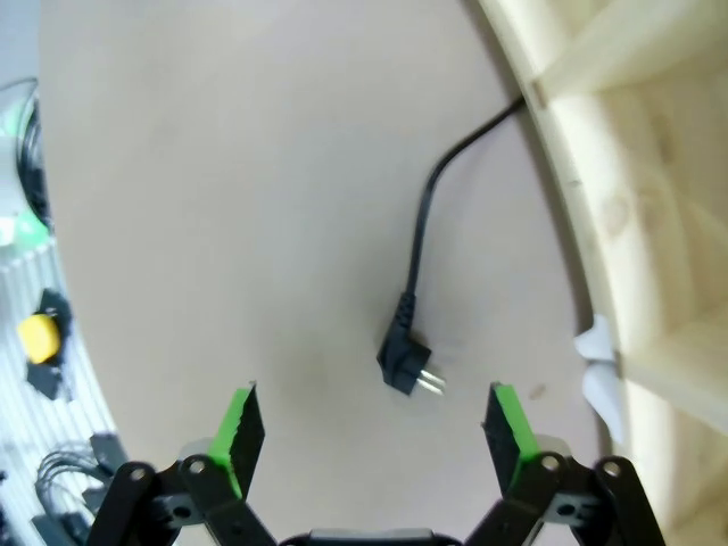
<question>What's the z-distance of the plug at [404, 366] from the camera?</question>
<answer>~27.7 centimeters</answer>
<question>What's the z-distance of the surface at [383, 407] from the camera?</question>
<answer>~30.3 centimeters</answer>
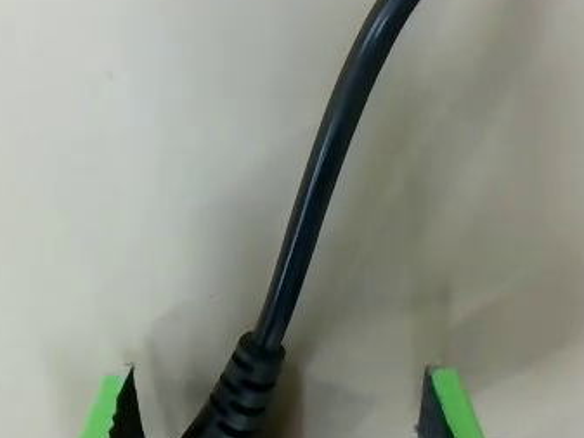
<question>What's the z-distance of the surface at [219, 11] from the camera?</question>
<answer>~13.4 centimeters</answer>
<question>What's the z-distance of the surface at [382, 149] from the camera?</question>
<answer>~14.0 centimeters</answer>
